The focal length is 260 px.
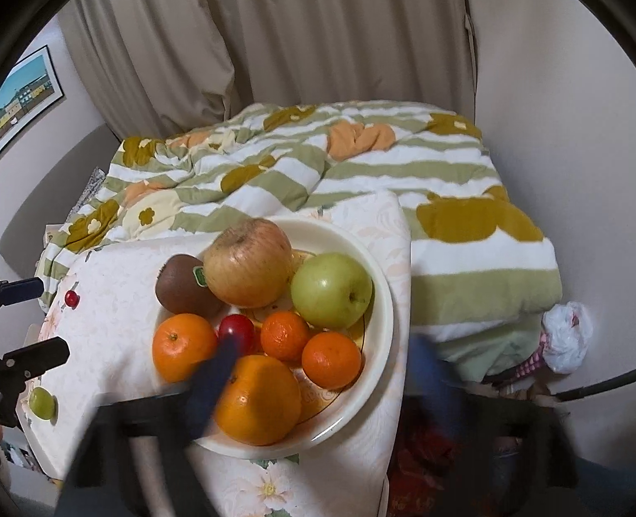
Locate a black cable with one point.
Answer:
(605, 385)

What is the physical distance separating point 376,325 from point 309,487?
12.4 centimetres

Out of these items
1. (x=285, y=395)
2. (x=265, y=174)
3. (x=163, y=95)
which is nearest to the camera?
(x=285, y=395)

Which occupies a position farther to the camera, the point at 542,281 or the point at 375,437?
the point at 542,281

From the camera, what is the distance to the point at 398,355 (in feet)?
0.507

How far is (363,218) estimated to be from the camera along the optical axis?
9.94 inches

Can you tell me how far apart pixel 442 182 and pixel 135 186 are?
109.7 centimetres

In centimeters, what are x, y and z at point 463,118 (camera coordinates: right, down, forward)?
(55.5, -55.3, 76.0)

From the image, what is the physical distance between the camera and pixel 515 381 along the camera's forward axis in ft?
1.621

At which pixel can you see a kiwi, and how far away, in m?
(181, 283), 0.181 m

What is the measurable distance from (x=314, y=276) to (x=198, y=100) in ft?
4.628

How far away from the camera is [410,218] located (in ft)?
1.345

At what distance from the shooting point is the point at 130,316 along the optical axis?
0.808 ft

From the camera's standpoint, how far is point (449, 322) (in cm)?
32.5

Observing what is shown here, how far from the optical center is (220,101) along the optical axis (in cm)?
108.7

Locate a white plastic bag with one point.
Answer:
(565, 342)

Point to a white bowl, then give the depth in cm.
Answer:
(381, 286), 16.8 cm

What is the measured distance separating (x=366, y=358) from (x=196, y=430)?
0.119 m

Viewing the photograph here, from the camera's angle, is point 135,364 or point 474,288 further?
point 474,288

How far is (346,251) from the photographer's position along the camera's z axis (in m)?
0.203

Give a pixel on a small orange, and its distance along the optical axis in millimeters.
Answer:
(332, 358), 143 millimeters

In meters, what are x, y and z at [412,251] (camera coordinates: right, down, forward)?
(0.143, -0.012, 0.369)

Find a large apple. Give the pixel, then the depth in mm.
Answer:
[248,263], 168 mm
